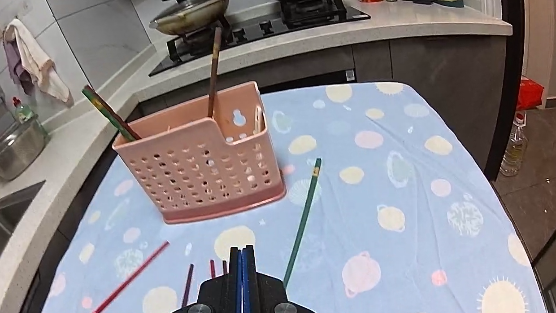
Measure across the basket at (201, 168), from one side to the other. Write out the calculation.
Real size ≈ 15.7 cm
Edges: (181, 104), (215, 217)
Apparent size = √((215 − 181)² + (217 − 104)²) = 118 px
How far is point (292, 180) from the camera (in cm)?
38.3
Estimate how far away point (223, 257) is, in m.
0.326
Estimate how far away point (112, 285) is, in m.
0.342
